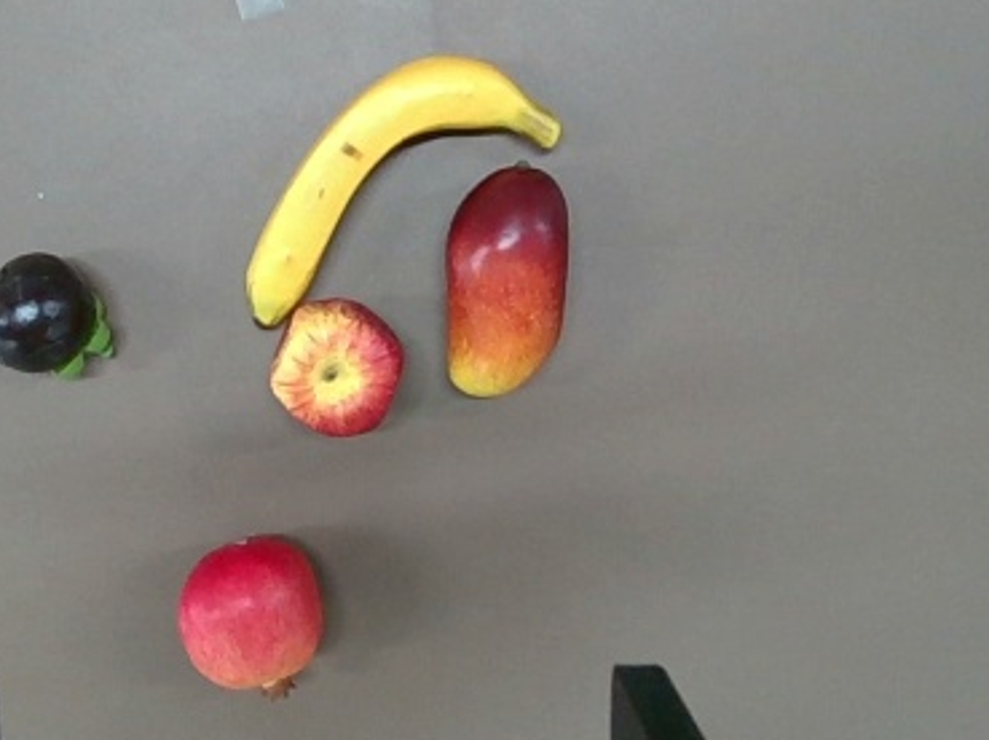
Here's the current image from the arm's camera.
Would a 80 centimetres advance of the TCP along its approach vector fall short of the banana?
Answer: No.
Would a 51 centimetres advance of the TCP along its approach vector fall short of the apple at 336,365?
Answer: No.
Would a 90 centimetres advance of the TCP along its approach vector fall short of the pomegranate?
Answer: No.
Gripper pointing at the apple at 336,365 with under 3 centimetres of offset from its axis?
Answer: Yes.
